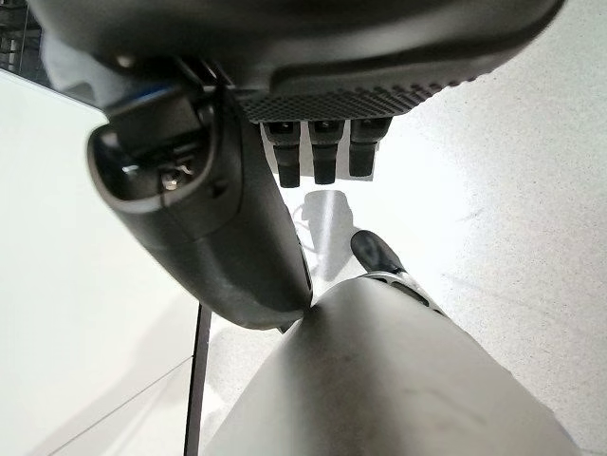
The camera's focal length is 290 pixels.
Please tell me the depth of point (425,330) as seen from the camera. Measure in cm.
8.7 centimetres
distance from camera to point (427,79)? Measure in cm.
6.4 centimetres
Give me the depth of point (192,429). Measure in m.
0.641 metres
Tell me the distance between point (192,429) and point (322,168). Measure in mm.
709 millimetres
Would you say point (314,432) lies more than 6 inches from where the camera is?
no
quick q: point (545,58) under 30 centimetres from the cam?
no
